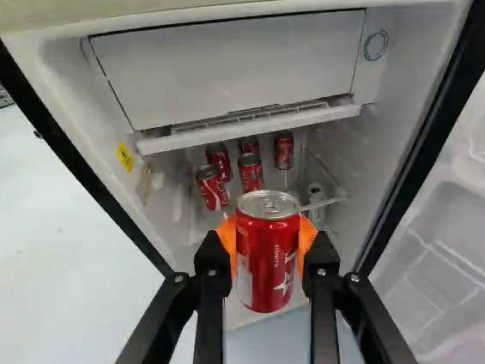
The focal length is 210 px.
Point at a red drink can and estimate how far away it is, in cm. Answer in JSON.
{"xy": [212, 188], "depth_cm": 48.4}
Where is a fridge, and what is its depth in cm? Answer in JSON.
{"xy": [401, 93], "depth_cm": 30.1}
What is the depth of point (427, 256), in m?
0.30
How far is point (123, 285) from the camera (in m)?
0.79
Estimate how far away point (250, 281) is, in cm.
19.1
